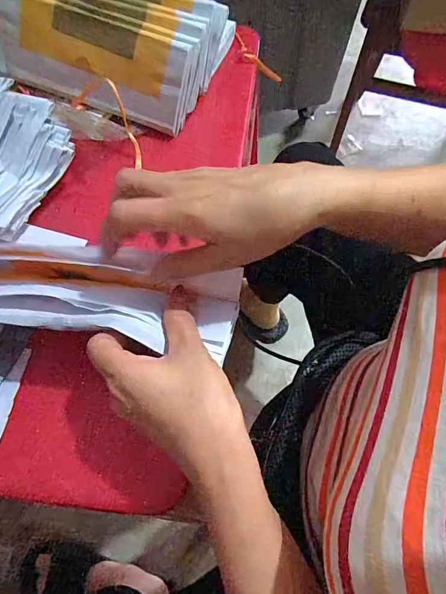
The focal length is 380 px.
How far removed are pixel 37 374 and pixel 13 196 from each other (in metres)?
0.172

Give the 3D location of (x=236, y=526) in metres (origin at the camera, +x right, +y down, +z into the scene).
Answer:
(0.007, 0.122, 0.207)

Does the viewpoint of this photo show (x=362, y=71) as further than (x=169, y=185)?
Yes

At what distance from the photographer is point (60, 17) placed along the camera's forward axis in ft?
1.363

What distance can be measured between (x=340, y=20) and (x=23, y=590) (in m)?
1.460

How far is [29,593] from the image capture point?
2.134 ft

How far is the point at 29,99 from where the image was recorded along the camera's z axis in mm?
372

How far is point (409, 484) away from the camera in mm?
160

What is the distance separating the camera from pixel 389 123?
47.40 inches

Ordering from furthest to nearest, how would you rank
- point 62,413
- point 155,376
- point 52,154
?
point 52,154 > point 62,413 > point 155,376

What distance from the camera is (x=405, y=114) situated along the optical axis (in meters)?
1.205

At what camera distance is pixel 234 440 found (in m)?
0.223

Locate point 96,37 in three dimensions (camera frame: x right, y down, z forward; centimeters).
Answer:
(-14.3, -29.2, 41.6)

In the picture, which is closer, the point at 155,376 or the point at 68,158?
the point at 155,376

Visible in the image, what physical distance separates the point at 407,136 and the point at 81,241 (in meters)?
1.172

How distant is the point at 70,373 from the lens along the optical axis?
0.325 m

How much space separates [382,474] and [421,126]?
1.331 m

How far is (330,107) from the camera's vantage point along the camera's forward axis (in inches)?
47.11

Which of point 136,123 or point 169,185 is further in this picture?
point 136,123

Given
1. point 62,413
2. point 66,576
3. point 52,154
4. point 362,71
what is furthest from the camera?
point 362,71

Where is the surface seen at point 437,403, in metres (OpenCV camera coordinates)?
(0.098, 0.048, 0.176)

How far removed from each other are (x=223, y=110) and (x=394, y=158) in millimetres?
818

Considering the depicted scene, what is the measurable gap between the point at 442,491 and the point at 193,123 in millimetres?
542
